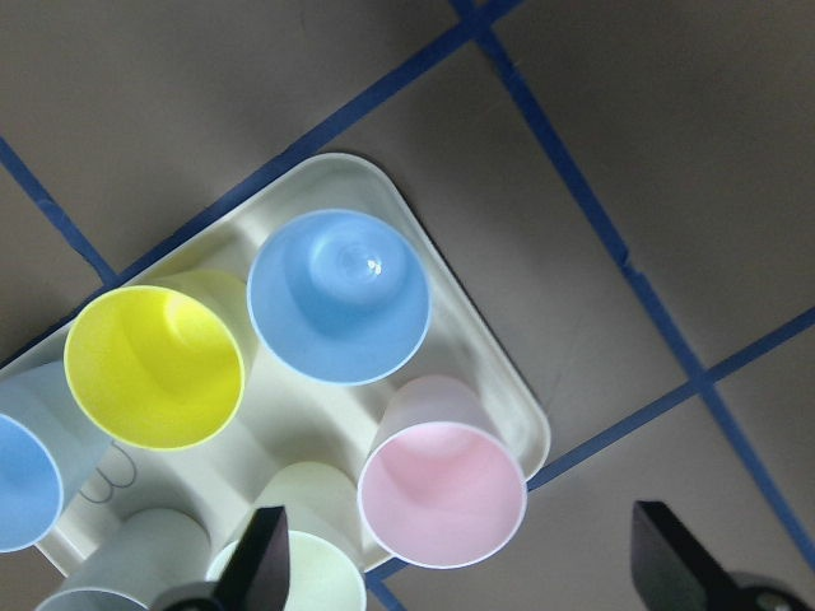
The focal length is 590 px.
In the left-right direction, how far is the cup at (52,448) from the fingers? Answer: For the cup at (52,448): 16.6 cm left.
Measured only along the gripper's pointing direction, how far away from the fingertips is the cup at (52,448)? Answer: Roughly 9.1 cm.
